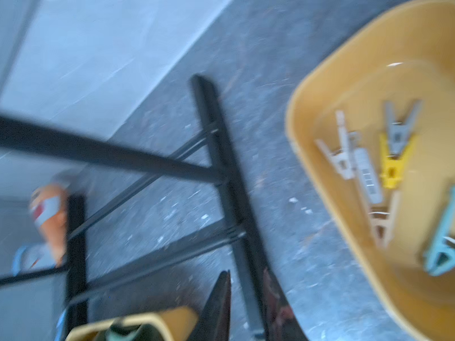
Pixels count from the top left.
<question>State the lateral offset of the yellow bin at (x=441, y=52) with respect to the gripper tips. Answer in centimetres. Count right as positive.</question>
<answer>18.5</answer>
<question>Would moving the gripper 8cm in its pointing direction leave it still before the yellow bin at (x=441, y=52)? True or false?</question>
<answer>true</answer>
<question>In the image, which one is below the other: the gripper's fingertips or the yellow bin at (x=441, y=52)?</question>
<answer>the gripper's fingertips</answer>
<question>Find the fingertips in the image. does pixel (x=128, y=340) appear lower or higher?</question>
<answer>lower</answer>
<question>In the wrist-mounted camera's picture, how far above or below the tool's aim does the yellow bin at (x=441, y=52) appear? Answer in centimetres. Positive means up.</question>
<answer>10.1</answer>
